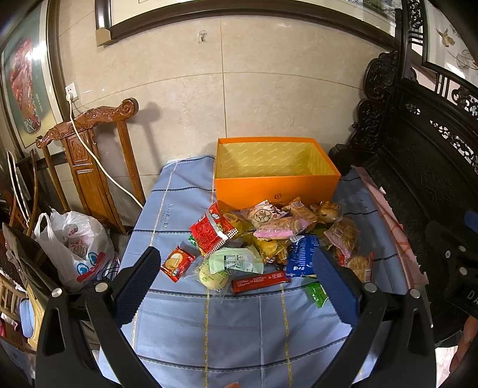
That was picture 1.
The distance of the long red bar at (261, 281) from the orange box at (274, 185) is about 0.225 meters.
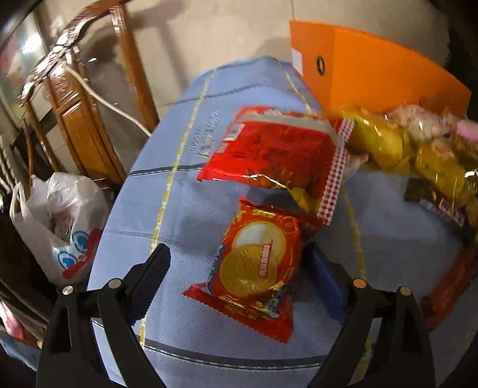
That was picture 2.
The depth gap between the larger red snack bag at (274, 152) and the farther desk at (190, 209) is 0.023 meters.
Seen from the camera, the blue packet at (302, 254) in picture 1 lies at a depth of 0.341 meters.
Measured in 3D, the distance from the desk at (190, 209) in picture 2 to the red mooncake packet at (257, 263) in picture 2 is 0.078 meters.
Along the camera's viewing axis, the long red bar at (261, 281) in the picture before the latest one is 0.350 meters out.
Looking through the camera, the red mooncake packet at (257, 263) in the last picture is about 0.094 meters away.
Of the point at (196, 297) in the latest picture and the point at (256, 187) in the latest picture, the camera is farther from the point at (256, 187) in the latest picture.
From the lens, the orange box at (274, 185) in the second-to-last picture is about 0.446 meters away.
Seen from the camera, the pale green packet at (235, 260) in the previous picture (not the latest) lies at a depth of 0.343 meters.
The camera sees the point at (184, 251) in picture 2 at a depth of 0.128 meters.
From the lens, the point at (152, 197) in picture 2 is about 0.164 meters away.
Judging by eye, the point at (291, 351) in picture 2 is 0.078 meters from the camera.
